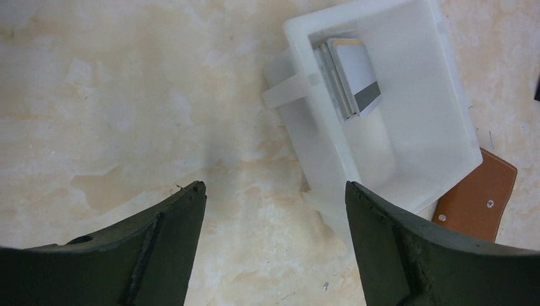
Q: So how far away from us is the spot at x=258, y=99 in this picture (millimetres)? No need to be exact.
A: 226
Q: Estimate the camera's range to the spot at x=302, y=39. (Unit: millimetres) No need to be exact.
A: 152
Q: Find the distance between the spot at x=270, y=137 and the camera. (Unit: millimetres) No need to be exact.
A: 229
